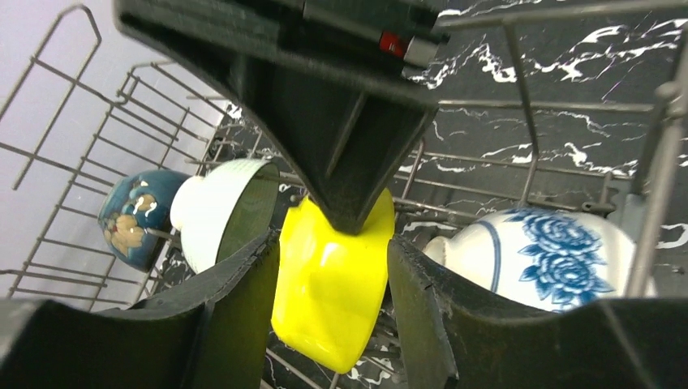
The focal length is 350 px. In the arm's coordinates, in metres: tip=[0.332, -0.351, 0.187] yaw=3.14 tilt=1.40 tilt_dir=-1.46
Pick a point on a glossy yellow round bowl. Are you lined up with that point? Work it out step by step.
Glossy yellow round bowl: pixel (333, 262)
Spot straight below the gripper: (359, 254)
Error right in the image ≈ -0.012 m
Error up in the image ≈ -0.003 m
Image right, in the arm's axes = (cos(yaw), sin(yaw)) = (cos(3.14), sin(3.14)) = (-1.000, 0.002)
Image up, in the arm's axes = (-sin(yaw), cos(yaw)) = (-0.002, -1.000)
Move = error right · image right + error up · image up = -0.012 · (-1.000, 0.002) + (-0.003) · (-0.002, -1.000) = (0.012, 0.003) m
New position = tip + move = (0.332, -0.351) + (0.012, 0.003) = (0.344, -0.348) m
Distance to move = √(0.012² + 0.003²) = 0.012 m
Lined up (within 0.02 m)? 0.012 < 0.02, so yes
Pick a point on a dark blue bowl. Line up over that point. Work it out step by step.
Dark blue bowl: pixel (135, 210)
Spot straight below the gripper: (359, 254)
Error right in the image ≈ -0.267 m
Error up in the image ≈ 0.101 m
Image right, in the arm's axes = (cos(yaw), sin(yaw)) = (cos(3.14), sin(3.14)) = (-1.000, 0.002)
Image up, in the arm's axes = (-sin(yaw), cos(yaw)) = (-0.002, -1.000)
Move = error right · image right + error up · image up = -0.267 · (-1.000, 0.002) + 0.101 · (-0.002, -1.000) = (0.267, -0.102) m
New position = tip + move = (0.332, -0.351) + (0.267, -0.102) = (0.599, -0.453) m
Distance to move = √(0.267² + (-0.102)²) = 0.286 m
Lined up before the move (within 0.02 m)? 0.286 ≥ 0.02, so no
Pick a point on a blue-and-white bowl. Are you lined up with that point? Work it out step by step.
Blue-and-white bowl: pixel (548, 257)
Spot straight below the gripper: (359, 254)
Error right in the image ≈ 0.077 m
Error up in the image ≈ -0.016 m
Image right, in the arm's axes = (cos(yaw), sin(yaw)) = (cos(3.14), sin(3.14)) = (-1.000, 0.002)
Image up, in the arm's axes = (-sin(yaw), cos(yaw)) = (-0.002, -1.000)
Move = error right · image right + error up · image up = 0.077 · (-1.000, 0.002) + (-0.016) · (-0.002, -1.000) = (-0.077, 0.016) m
New position = tip + move = (0.332, -0.351) + (-0.077, 0.016) = (0.255, -0.335) m
Distance to move = √((-0.077)² + 0.016²) = 0.079 m
Lined up (within 0.02 m)? 0.079 ≥ 0.02, so no
